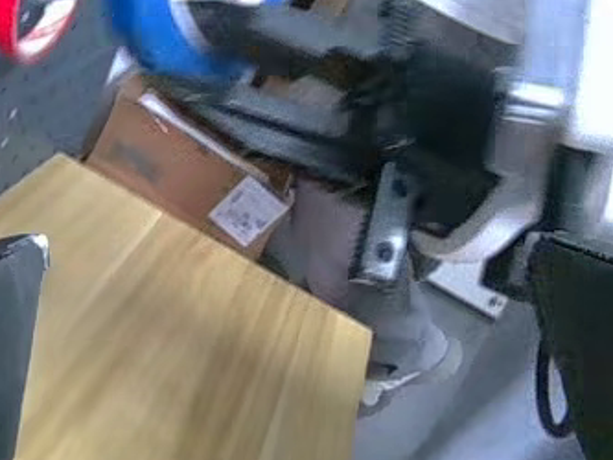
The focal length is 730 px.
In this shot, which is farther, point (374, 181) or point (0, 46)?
point (0, 46)

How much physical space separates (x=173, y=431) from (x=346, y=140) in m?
0.246

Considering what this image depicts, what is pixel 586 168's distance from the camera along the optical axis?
0.191m

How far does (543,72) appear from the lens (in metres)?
0.172

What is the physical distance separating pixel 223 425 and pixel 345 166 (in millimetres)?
249

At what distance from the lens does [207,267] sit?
1.741 feet

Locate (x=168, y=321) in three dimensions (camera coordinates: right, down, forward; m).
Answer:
(-0.090, 0.059, 0.469)

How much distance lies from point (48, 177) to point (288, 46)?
0.342 metres

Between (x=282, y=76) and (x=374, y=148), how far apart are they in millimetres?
43

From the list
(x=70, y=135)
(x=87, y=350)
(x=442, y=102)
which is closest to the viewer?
(x=442, y=102)

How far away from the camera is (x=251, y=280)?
547mm

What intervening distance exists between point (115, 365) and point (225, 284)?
4.99 inches

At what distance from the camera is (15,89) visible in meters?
0.389

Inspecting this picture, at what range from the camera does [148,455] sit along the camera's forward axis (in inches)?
15.15

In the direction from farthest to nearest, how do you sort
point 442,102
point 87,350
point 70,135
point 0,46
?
point 70,135, point 87,350, point 0,46, point 442,102

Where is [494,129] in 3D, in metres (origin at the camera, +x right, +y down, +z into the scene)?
(0.053, -0.029, 0.212)

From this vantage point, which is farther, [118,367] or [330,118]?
[118,367]

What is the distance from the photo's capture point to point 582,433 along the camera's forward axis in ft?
0.316

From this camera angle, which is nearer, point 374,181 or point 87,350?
point 374,181

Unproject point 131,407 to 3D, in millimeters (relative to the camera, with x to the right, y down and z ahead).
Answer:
(-98, 99, 402)

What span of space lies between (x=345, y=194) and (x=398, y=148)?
0.097 feet

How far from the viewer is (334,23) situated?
0.225 meters

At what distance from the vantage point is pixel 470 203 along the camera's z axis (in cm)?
22.4
